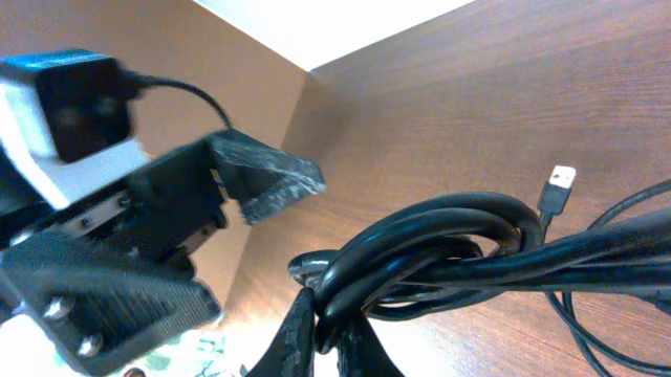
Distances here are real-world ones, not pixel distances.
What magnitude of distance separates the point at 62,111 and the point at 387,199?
1.612 feet

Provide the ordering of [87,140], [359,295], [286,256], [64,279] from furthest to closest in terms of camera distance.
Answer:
[286,256] > [87,140] > [64,279] > [359,295]

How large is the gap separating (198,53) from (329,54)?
345mm

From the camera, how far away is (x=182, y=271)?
193 millimetres

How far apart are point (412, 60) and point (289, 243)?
1.572 feet

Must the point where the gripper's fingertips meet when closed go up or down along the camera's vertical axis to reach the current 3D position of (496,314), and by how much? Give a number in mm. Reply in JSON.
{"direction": "down", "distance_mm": 109}

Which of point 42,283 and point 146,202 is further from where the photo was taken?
point 146,202

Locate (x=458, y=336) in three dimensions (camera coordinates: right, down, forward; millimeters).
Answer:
(151, 180, 406)

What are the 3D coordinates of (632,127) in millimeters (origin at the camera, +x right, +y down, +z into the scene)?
(300, -60, 337)

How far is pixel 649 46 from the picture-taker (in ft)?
1.149

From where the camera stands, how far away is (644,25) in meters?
0.360

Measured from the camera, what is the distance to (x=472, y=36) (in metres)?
0.556

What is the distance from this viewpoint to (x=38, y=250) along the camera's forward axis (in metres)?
0.125

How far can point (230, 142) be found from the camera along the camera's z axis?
210mm

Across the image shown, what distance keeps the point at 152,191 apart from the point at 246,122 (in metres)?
0.821

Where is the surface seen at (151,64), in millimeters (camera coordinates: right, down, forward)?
(-442, -299, 824)

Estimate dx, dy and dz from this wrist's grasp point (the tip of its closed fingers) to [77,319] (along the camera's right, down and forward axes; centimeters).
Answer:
(-10.0, 1.7, 3.7)

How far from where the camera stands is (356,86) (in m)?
0.802

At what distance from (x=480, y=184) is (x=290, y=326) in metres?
0.434

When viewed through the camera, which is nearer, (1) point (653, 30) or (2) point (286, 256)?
(1) point (653, 30)

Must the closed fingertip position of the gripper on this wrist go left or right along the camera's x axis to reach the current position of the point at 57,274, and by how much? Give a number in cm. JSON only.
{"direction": "left", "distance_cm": 9.7}

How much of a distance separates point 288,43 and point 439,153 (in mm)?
606

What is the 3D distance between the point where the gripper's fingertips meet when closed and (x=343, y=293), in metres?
0.023

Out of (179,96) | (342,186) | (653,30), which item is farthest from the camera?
(179,96)

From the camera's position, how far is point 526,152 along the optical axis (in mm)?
415

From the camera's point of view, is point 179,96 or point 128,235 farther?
point 179,96

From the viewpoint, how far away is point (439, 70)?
59.0 cm
